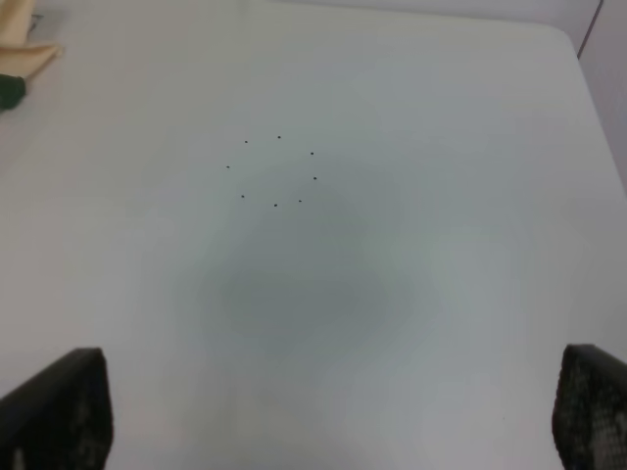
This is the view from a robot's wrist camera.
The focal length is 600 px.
How far back from the lens is point (240, 211)?

410mm

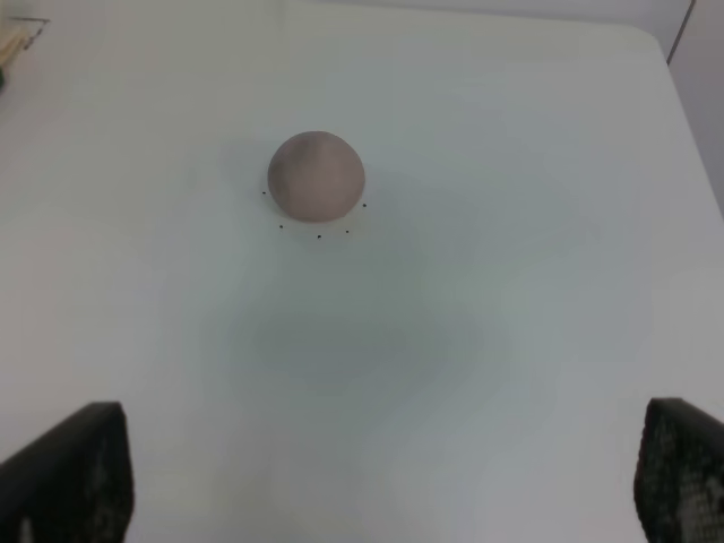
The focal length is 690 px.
How far back from the lens is point (103, 113)?

535mm

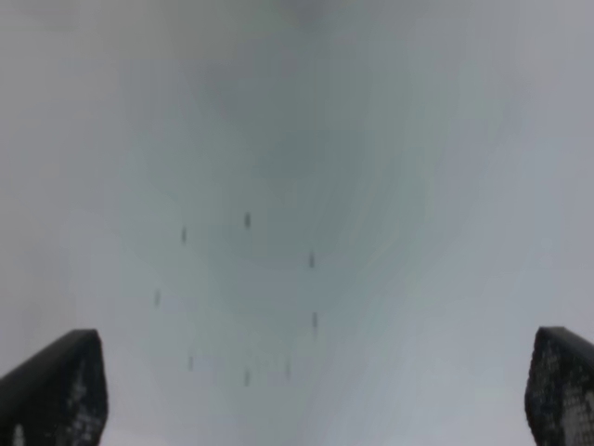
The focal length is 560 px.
How far back from the lens is point (29, 80)?

216mm

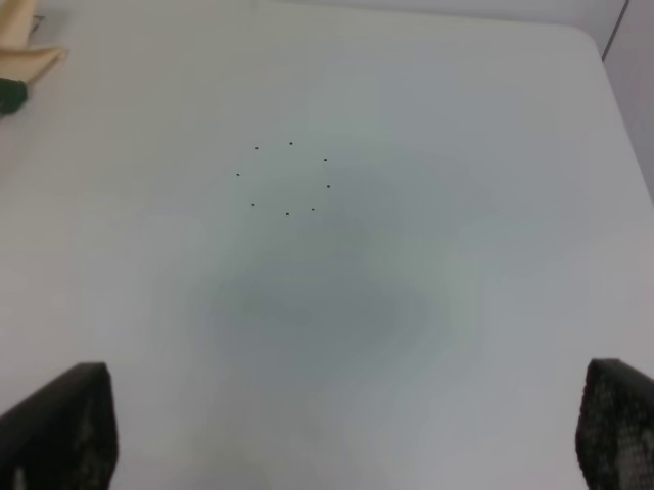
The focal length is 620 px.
How far back from the lens is point (276, 99)?

506mm

